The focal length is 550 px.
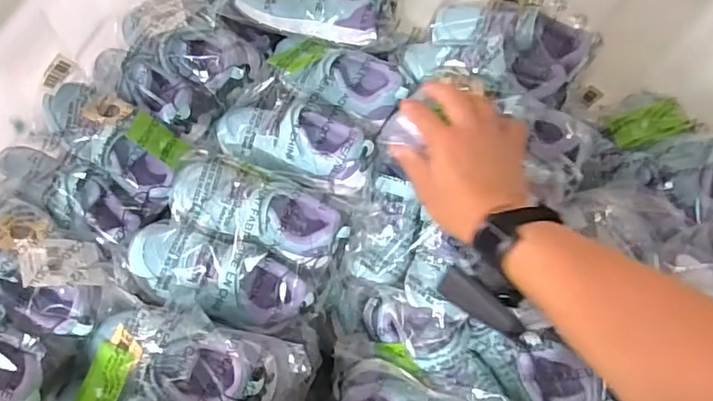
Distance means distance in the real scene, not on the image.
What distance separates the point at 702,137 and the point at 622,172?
0.326 ft

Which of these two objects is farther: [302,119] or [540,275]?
[302,119]

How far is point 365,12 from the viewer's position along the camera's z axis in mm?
631

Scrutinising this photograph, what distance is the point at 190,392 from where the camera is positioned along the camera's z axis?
44.8 centimetres

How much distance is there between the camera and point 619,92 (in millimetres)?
763

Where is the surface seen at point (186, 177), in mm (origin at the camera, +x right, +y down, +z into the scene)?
(-177, -24, 556)

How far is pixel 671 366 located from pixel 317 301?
12.43 inches

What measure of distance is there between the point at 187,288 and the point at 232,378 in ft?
0.39

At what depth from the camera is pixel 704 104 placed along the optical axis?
2.415 feet

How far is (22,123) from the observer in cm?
58.6

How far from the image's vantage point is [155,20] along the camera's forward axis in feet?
2.02

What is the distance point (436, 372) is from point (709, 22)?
1.602 feet

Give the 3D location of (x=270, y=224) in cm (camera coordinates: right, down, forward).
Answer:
(-8.4, 2.3, 53.3)

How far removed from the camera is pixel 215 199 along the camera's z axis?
52.1 centimetres

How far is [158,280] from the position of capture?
0.51 metres

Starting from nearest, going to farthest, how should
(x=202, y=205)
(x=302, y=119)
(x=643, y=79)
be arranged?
(x=202, y=205) → (x=302, y=119) → (x=643, y=79)

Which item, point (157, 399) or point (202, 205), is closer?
point (157, 399)

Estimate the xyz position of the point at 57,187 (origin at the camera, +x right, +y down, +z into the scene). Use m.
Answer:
(-0.309, -0.013, 0.537)

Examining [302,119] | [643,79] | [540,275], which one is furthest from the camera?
[643,79]

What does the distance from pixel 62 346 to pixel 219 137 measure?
0.893 ft

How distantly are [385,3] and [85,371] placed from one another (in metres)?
0.51

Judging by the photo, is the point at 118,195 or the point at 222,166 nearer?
the point at 222,166

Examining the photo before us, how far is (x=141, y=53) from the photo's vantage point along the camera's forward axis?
60.0 centimetres
